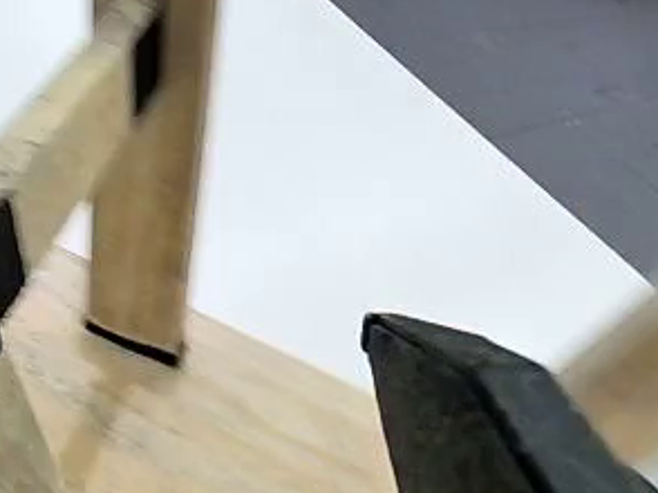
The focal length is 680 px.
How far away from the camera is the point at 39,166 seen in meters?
0.12

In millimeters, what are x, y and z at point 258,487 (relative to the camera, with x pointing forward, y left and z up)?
(223, 23, -81)

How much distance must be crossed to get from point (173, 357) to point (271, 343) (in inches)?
2.48

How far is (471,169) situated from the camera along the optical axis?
0.47 m

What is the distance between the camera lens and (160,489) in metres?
0.21

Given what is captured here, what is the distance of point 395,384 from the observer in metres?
0.10

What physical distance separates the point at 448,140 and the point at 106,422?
33.3 cm

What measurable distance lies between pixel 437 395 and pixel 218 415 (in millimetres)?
171

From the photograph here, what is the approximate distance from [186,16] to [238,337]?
0.433 feet

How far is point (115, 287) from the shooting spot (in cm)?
22.9

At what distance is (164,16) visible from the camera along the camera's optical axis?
174mm

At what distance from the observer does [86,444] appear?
0.21 meters

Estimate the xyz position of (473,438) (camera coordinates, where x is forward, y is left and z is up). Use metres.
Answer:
(0.071, -0.014, -0.019)

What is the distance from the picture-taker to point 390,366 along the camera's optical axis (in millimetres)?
96

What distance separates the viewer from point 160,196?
20.7 cm

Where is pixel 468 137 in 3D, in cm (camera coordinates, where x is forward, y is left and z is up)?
(49.8, -9.1, 7.3)
